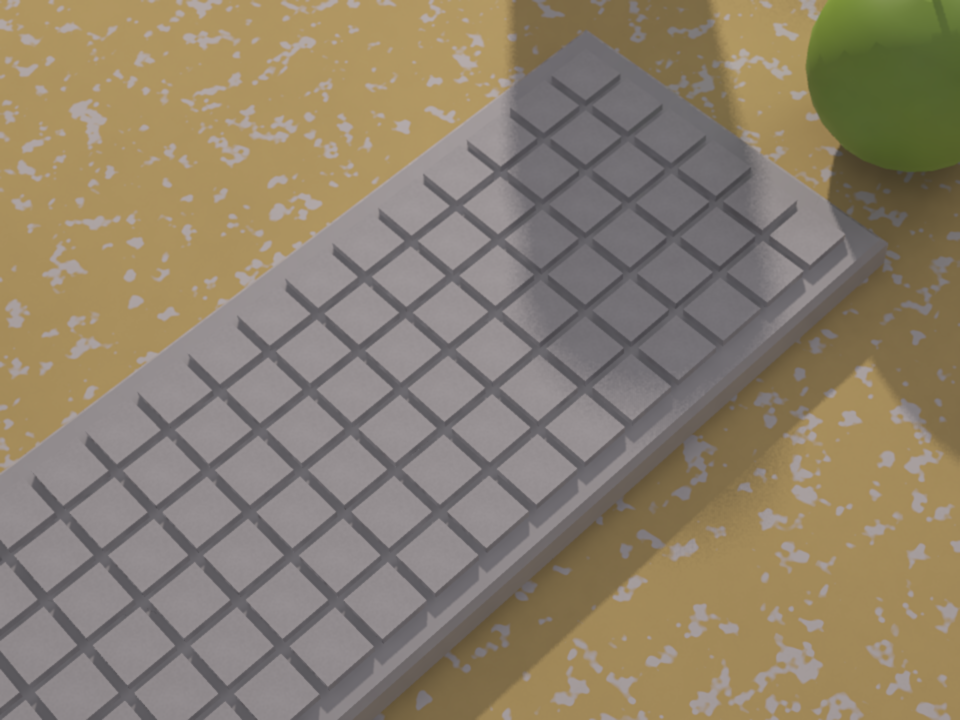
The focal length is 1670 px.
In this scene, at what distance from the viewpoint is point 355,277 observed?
0.510 meters

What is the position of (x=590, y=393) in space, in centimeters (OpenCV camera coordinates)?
(3.2, 1.0, 48.5)

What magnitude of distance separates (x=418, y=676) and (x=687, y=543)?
0.278 feet

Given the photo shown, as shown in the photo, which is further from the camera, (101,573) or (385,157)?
(385,157)

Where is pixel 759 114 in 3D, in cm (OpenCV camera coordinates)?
(9.3, -8.2, 55.6)

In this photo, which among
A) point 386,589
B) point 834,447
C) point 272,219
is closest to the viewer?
point 386,589

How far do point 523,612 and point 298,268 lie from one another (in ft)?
0.424

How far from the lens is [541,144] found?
538 mm

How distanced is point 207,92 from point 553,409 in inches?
7.32

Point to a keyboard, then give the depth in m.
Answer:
[410, 410], 0.483 m

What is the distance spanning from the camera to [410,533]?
1.521 ft

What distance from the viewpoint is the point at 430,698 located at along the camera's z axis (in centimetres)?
45.3

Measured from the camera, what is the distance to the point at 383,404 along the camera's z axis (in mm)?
488

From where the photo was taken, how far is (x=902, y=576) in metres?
0.462

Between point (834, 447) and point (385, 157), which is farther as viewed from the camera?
point (385, 157)

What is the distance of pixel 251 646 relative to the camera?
447mm

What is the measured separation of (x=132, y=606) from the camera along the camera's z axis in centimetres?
45.9

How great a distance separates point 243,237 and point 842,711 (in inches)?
9.46
